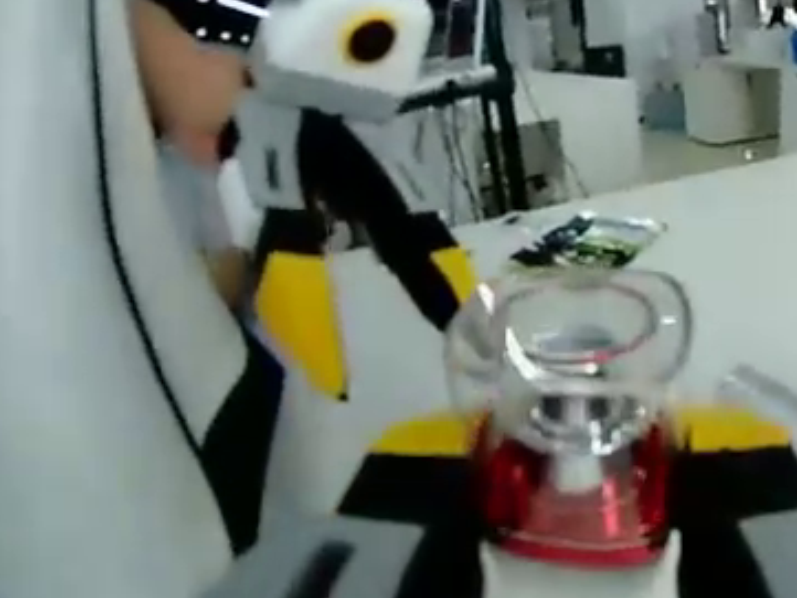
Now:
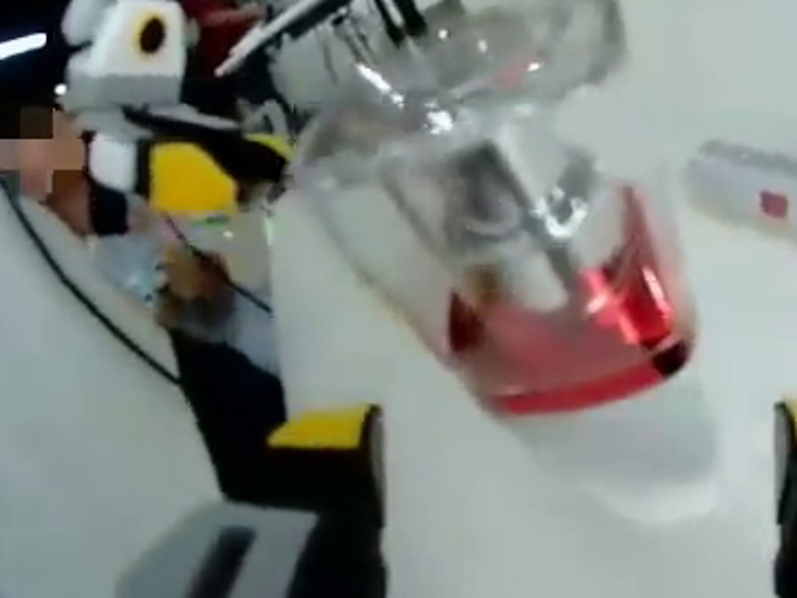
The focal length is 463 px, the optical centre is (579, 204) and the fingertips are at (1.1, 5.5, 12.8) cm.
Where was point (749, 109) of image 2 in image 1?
[792, 336]
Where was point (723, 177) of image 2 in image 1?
[746, 402]
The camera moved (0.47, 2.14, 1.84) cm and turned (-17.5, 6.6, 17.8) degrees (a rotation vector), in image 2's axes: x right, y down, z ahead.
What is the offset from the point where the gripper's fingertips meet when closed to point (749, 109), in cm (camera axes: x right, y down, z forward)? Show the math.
In image 1: (792, 336)
Lens distortion: too large to triangulate
Estimated depth ≈ 30.9 cm
Right of the camera ≈ 12.1 cm
Down from the camera ≈ -6.8 cm
From the fingertips = (right, down, depth) - fingertips = (12.1, -6.8, 30.9) - (1.1, 5.5, 12.8) = (11.0, -12.3, 18.1) cm
Is that point where the fingertips would close? no
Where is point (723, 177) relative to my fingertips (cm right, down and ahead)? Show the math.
In image 1: (746, 402)
Lens distortion: too large to triangulate
Estimated depth ≈ 23.5 cm
Right of the camera ≈ 7.5 cm
Down from the camera ≈ -1.4 cm
From the fingertips = (right, down, depth) - fingertips = (7.5, -1.4, 23.5) - (1.1, 5.5, 12.8) = (6.4, -6.9, 10.7) cm
Is that point where the fingertips would close? no
